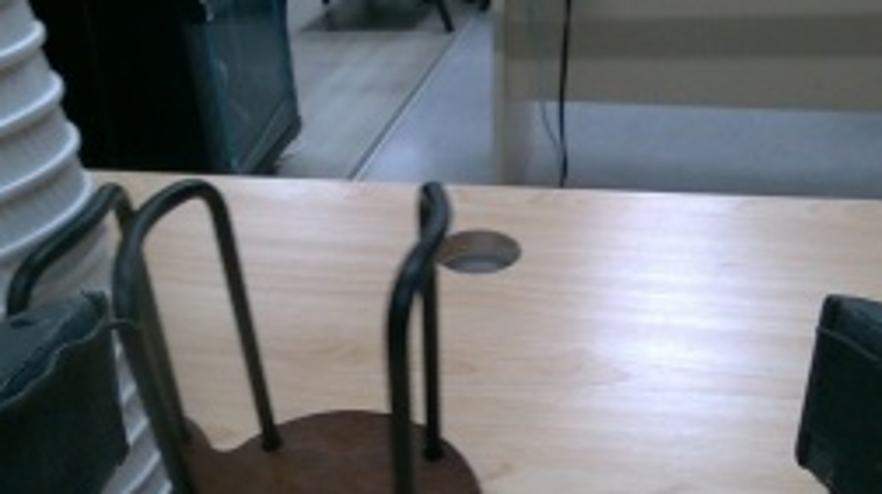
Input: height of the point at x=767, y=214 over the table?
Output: It's 0.000 metres up.
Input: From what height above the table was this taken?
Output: It's 0.221 metres up.
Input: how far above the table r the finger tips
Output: I'd estimate 0.155 metres.
